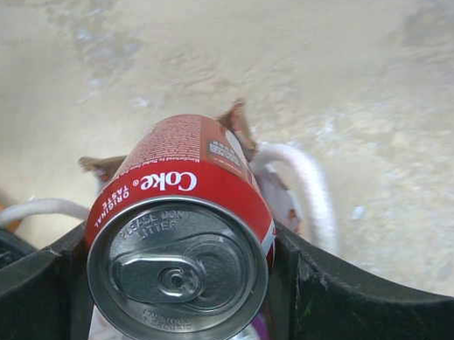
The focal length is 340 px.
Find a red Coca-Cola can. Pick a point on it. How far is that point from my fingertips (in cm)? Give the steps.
Where the fingertips would meet: pixel (181, 224), depth ≈ 15.0 cm
Red Coca-Cola can: pixel (181, 231), depth ≈ 9.6 cm
Forward = object depth - fingertip depth = 9.6 - 15.0 = -5.4 cm
Right of the fingertips ≈ 0.0 cm
Down from the fingertips ≈ -0.4 cm
Straight-line distance = √(forward² + right² + down²) = √((-5.4)² + 0.0² + (-0.4)²) = 5.4 cm
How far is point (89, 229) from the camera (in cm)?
11.0
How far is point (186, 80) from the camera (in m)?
0.42
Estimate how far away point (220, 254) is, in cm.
9.6
